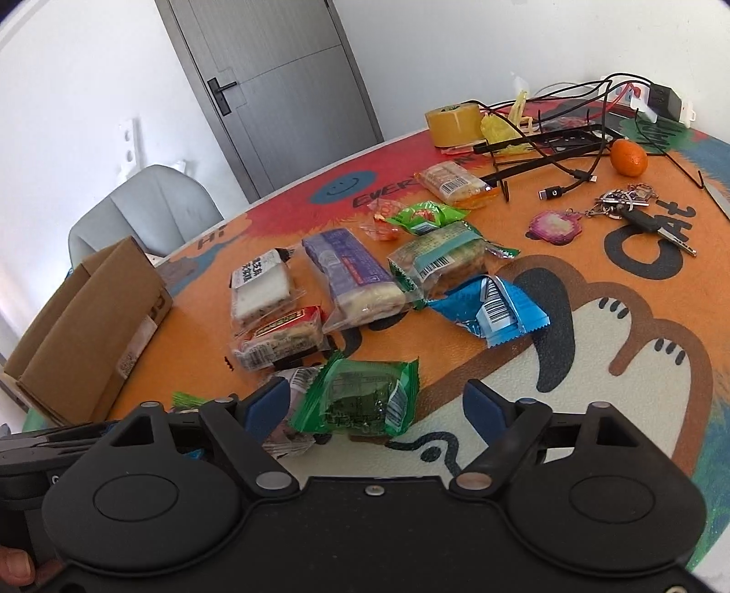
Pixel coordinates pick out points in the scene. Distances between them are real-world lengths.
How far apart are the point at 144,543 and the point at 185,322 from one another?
33.0cm

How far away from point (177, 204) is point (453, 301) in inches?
37.69

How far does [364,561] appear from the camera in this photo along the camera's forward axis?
0.039 metres

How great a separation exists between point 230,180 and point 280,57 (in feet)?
2.496

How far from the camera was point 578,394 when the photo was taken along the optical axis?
144mm

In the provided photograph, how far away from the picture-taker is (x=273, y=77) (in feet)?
4.928

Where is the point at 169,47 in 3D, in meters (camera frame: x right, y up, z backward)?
(-1.088, 1.344, -1.173)

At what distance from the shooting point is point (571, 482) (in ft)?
0.165

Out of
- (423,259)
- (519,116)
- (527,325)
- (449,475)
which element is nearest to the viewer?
(449,475)

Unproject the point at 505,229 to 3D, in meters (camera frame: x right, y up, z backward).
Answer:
(0.106, 0.058, -0.261)

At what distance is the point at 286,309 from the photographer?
0.254 m

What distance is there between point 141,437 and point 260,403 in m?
0.043

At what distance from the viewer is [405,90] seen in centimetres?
131.0

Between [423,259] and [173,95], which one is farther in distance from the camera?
[173,95]

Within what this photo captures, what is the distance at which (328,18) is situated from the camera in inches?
55.04

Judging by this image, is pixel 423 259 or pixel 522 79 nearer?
pixel 423 259

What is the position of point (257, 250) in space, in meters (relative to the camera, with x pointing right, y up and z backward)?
(-0.139, 0.059, -0.383)

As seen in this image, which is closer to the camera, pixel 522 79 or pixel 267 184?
pixel 522 79

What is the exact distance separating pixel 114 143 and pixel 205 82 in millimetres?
615

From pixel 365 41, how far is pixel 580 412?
1.793 m

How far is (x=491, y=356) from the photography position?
0.180m

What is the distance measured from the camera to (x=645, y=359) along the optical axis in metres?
0.140

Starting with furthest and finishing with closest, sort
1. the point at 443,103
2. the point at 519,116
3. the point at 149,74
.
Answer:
the point at 149,74
the point at 443,103
the point at 519,116
